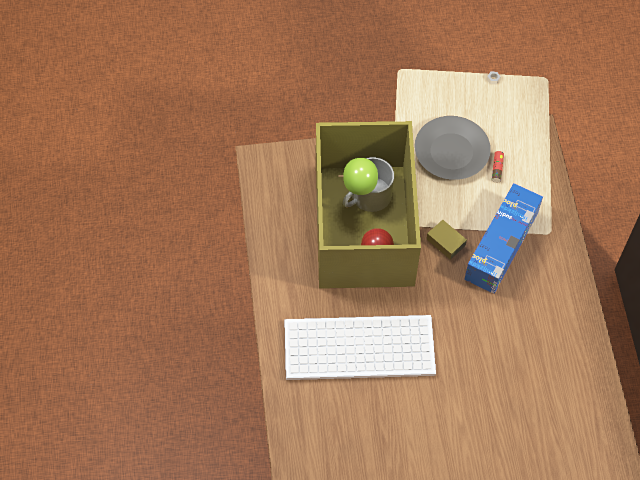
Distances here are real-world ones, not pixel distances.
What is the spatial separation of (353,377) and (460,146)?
60.2 centimetres

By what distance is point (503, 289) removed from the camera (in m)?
2.662

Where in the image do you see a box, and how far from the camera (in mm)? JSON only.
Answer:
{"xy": [503, 238], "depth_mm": 2635}

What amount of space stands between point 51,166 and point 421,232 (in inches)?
59.07

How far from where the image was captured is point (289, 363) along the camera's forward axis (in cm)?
256.3

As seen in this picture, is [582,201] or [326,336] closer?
[326,336]

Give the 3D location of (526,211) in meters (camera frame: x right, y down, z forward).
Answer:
(0.432, -0.060, 2.666)

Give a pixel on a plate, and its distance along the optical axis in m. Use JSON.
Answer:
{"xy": [452, 147], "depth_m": 2.822}

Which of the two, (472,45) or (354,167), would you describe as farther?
(472,45)

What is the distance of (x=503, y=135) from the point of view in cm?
284.3

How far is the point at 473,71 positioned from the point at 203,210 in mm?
964

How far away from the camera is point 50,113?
3.900 m

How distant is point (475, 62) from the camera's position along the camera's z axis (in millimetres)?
4002

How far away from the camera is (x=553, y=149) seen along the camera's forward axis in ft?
9.281

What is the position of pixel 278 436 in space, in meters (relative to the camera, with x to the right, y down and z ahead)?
(-0.081, 0.386, 2.504)

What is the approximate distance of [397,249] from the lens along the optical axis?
8.251 ft

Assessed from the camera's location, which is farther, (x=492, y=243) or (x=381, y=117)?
(x=381, y=117)

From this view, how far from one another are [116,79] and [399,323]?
1710 millimetres

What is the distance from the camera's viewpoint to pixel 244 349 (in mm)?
3527
